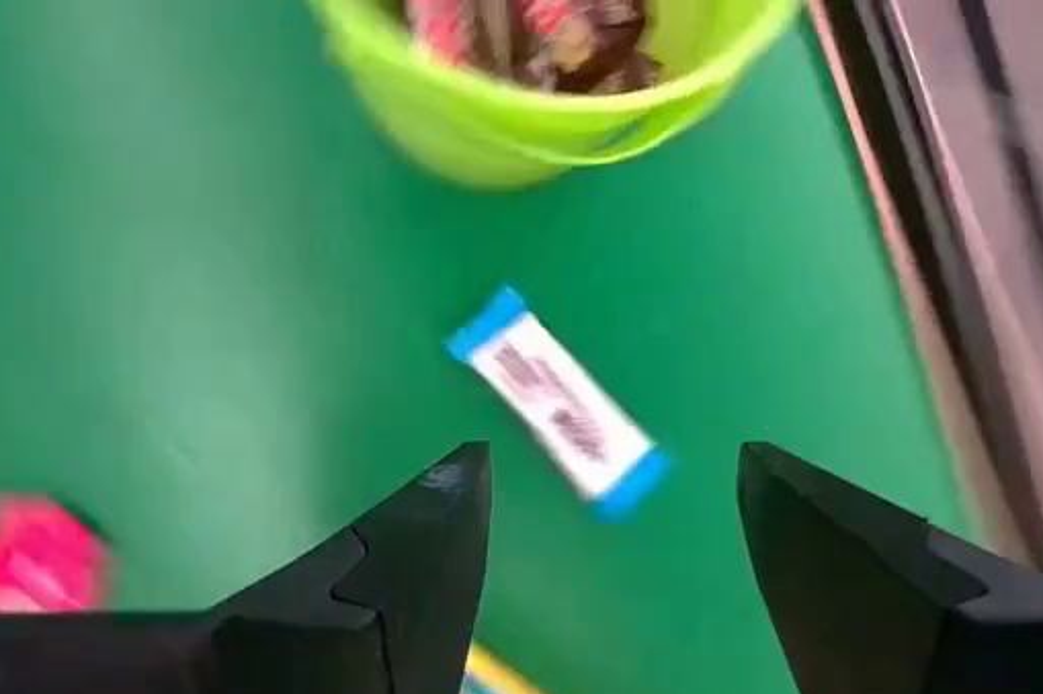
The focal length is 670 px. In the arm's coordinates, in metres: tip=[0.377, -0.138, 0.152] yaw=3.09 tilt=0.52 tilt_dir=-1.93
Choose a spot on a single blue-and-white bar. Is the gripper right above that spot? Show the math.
Single blue-and-white bar: pixel (556, 402)
Where the gripper would land: (527, 465)
Offset right in the picture ≈ 0.009 m
Offset up in the picture ≈ 0.024 m
Picture right, in the arm's axes = (cos(yaw), sin(yaw)) = (cos(3.09), sin(3.09)) = (-0.999, 0.052)
Picture up, in the arm's axes = (-sin(yaw), cos(yaw)) = (-0.052, -0.999)
Move = offset right × picture right + offset up × picture up = 0.009 × (-0.999, 0.052) + 0.024 × (-0.052, -0.999) = (-0.010, -0.024) m
Target = tip + move = (0.377, -0.138) + (-0.010, -0.024) = (0.367, -0.162) m
Distance to move = √((-0.010)² + (-0.024)²) = 0.026 m
Lined up (within 0.02 m)? 0.026 ≥ 0.02, so no
